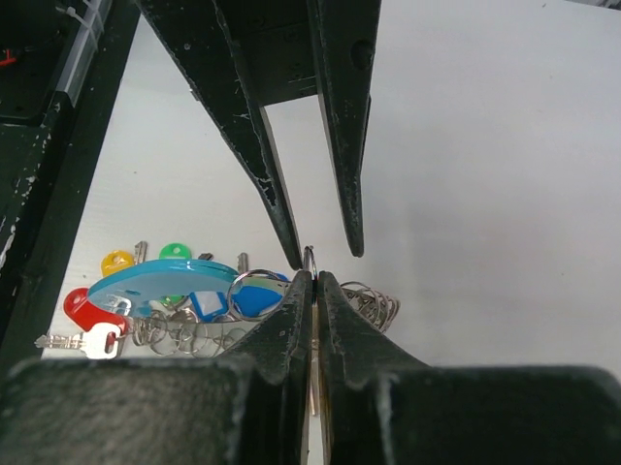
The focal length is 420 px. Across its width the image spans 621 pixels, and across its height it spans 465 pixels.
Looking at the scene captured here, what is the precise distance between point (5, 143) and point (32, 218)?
0.071 m

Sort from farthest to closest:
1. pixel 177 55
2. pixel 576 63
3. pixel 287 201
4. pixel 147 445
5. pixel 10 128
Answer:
pixel 576 63 → pixel 10 128 → pixel 287 201 → pixel 177 55 → pixel 147 445

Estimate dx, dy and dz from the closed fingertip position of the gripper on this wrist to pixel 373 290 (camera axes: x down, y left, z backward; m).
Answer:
(0.028, -0.048, -0.177)

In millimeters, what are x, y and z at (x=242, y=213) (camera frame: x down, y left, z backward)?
(-16, 56, -347)

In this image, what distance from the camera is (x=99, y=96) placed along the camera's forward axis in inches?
15.30

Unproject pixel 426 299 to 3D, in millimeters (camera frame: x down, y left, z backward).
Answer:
(55, -95, -338)

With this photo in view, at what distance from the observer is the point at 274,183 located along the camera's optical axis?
15.4 centimetres

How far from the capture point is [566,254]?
1.256 ft

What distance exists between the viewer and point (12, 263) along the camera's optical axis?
301 mm

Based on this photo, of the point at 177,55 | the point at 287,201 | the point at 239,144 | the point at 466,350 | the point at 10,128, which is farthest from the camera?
the point at 10,128

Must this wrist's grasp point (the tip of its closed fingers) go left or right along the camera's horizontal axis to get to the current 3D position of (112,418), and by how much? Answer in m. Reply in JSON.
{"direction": "left", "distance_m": 0.016}

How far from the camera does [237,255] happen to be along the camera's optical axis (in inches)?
12.96

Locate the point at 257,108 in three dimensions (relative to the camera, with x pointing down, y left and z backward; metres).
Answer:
(-0.043, 0.018, -0.144)

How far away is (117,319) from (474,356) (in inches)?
10.45

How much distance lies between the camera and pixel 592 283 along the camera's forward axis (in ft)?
1.221

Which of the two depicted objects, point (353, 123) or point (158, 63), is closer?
point (353, 123)

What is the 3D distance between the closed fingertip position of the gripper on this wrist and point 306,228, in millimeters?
204

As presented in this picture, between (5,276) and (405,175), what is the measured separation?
332mm

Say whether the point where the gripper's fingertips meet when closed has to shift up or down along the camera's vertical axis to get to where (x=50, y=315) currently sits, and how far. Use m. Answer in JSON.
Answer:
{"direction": "down", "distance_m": 0.041}

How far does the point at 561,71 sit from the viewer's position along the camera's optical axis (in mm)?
521

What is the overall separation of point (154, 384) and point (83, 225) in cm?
33.0

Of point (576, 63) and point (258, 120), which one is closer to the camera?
point (258, 120)

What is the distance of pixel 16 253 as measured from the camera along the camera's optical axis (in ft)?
1.000

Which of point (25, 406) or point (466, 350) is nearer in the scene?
point (25, 406)

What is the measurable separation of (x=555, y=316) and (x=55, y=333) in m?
0.386

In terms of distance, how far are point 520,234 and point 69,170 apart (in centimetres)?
40.3

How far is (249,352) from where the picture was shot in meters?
0.080
